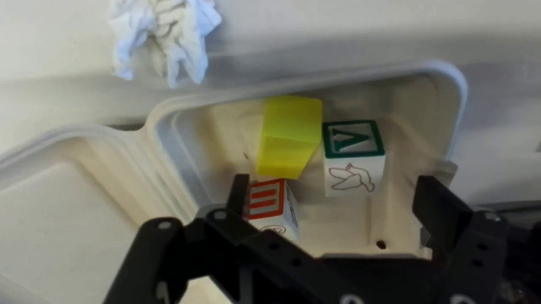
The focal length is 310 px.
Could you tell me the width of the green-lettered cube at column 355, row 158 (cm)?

3.1 centimeters

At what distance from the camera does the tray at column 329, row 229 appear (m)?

0.255 meters

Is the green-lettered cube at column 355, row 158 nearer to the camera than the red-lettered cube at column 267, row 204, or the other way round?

the green-lettered cube

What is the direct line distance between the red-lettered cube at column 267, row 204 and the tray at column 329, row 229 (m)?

0.082 meters

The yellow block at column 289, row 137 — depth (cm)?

16.3 centimeters

